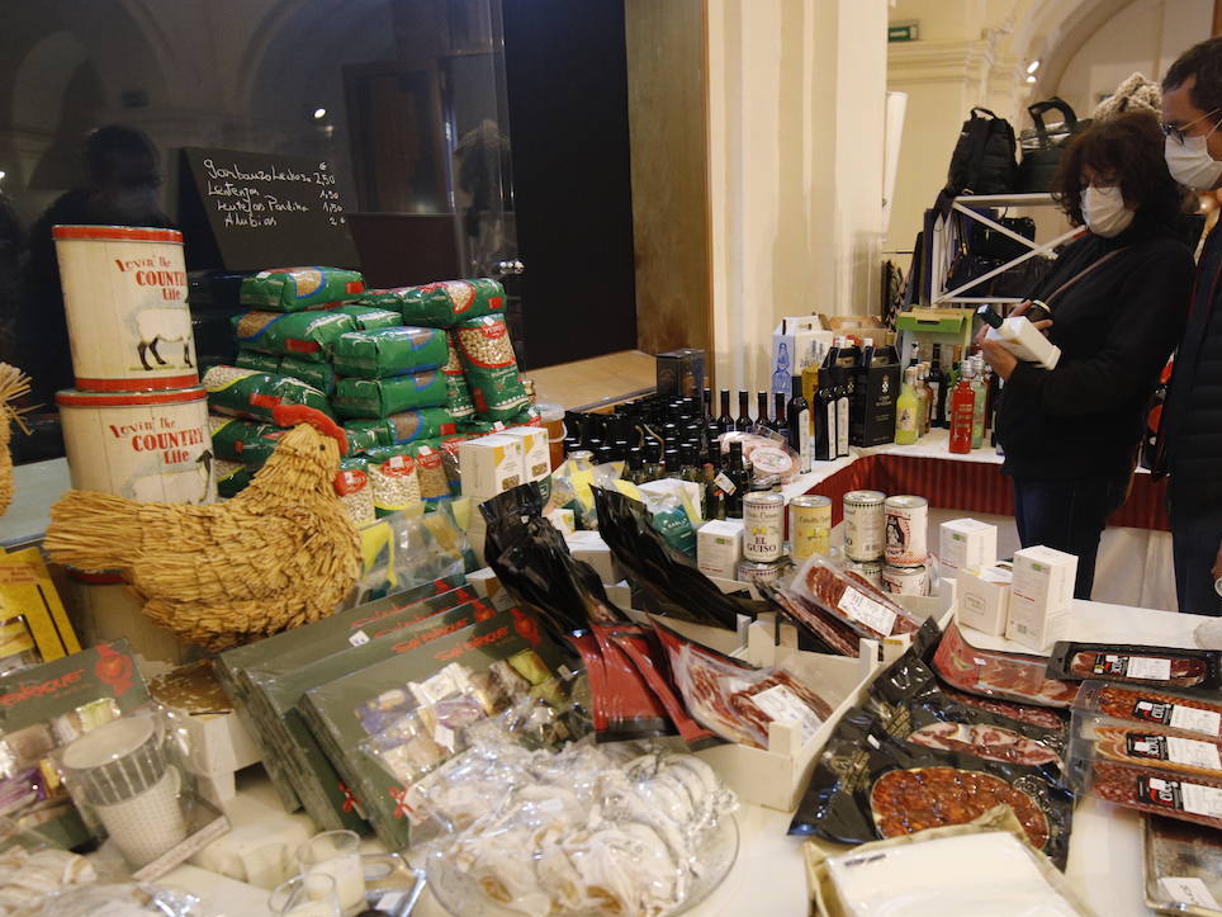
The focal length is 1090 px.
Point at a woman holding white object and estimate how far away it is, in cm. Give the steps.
Position in the image: (1097, 338)
Edge pixels: (1075, 592), (1141, 110)
Size in pixels = √((1141 − 1075)² + (592 − 110)²) = 486 px
Real size ≈ 102.8 cm
Depth = focal length × real size ÷ size in pixels = 1090 × 102.8 ÷ 486 = 230.6 cm
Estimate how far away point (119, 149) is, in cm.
175.9
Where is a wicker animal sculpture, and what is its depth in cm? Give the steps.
Position in the image: (228, 544)
Edge pixels: (55, 558), (354, 528)
Size in pixels = √((354 − 55)² + (558 − 528)²) = 301 px
Real size ≈ 34.9 cm
Depth = focal length × real size ÷ size in pixels = 1090 × 34.9 ÷ 301 = 126.4 cm
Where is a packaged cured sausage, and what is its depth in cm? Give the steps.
Position in the image: (926, 774)
Edge pixels: (818, 762), (1071, 794)
Size in pixels = √((1071 − 818)² + (794 − 762)²) = 255 px
Real size ≈ 28.8 cm
Depth = focal length × real size ÷ size in pixels = 1090 × 28.8 ÷ 255 = 123.1 cm
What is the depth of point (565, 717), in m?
1.313
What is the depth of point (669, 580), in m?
1.517
